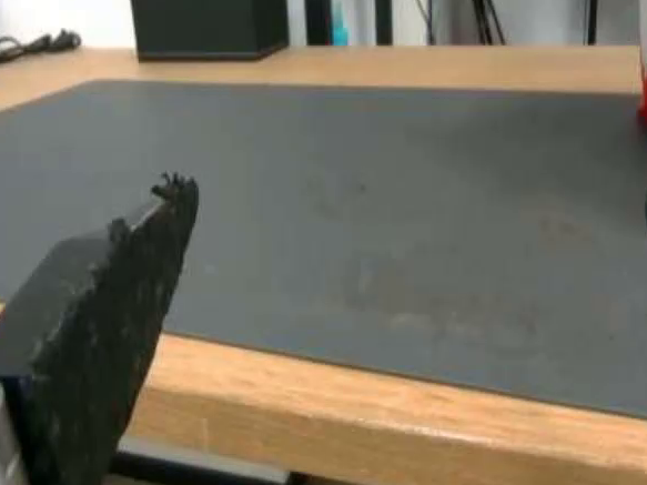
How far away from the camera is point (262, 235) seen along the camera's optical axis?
345 mm

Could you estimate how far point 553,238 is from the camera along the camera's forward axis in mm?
304

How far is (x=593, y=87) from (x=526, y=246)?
0.325 meters

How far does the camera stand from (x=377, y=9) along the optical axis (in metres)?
1.495

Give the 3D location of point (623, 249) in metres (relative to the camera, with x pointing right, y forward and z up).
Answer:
(0.165, 0.284, -0.003)

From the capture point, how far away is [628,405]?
0.669ft

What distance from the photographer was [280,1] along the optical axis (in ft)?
2.746

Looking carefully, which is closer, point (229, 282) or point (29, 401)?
point (29, 401)

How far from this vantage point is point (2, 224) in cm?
40.0

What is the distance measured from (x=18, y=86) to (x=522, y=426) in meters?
0.770

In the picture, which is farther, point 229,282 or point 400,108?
point 400,108

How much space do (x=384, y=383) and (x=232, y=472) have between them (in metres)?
1.087

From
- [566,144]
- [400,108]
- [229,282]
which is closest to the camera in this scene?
[229,282]

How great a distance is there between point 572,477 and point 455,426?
45 millimetres

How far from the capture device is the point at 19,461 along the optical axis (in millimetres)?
80

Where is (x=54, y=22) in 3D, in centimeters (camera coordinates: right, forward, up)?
(-49.3, 104.3, 30.7)

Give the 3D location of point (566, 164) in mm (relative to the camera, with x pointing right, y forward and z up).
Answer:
(179, 382, 43)

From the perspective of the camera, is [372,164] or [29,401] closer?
[29,401]

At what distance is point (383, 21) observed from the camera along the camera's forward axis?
4.979 ft

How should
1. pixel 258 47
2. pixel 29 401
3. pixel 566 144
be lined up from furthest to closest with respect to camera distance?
pixel 258 47, pixel 566 144, pixel 29 401

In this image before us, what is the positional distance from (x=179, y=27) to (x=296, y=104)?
1.062 feet

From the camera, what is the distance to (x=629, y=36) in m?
2.501

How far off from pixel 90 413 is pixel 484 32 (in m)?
2.899
